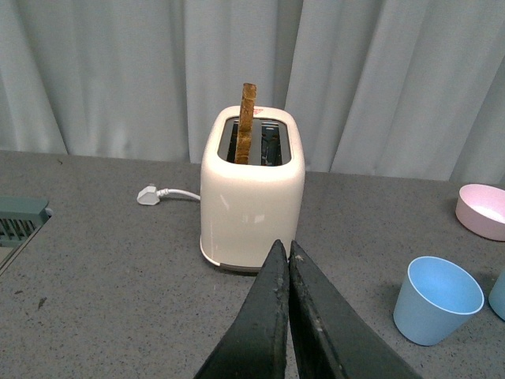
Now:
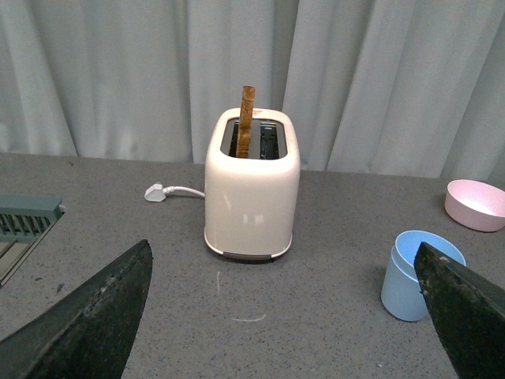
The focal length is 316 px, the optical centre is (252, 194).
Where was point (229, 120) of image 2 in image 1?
[227, 119]
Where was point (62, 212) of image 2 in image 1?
[49, 216]
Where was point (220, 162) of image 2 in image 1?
[217, 167]
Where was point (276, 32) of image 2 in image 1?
[279, 24]
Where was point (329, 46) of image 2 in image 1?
[336, 40]
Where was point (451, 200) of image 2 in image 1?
[463, 207]
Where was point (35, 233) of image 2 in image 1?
[20, 237]
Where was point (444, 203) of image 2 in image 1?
[455, 209]
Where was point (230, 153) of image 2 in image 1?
[228, 157]
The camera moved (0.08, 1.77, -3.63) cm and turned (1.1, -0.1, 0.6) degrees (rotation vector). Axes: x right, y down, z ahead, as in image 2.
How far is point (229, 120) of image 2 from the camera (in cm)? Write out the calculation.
In image 1: (227, 119)
Lens distortion: small
Without the rotation = (227, 119) rotated by (-1.1, 0.1, -0.6) degrees = (227, 126)
Shift in y = 126 - 120 = 6 px, too small to triangulate
Depth ≈ 49.4 cm
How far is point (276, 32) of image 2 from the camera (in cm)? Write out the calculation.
In image 1: (279, 24)
Lens distortion: small
Without the rotation = (279, 24) rotated by (-1.1, 0.1, -0.6) degrees = (278, 31)
Shift in x = 278 - 276 = 2 px, too small to triangulate
Depth ≈ 58.7 cm
